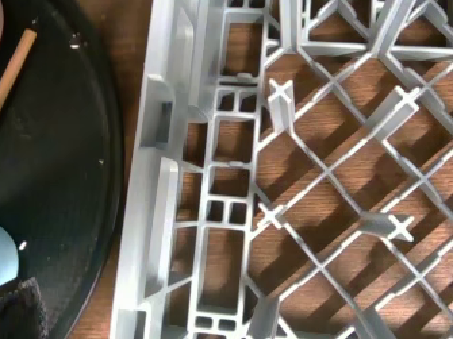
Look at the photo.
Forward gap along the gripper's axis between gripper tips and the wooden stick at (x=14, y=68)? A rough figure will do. approximately 22 cm
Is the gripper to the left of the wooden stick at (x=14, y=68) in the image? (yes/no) no
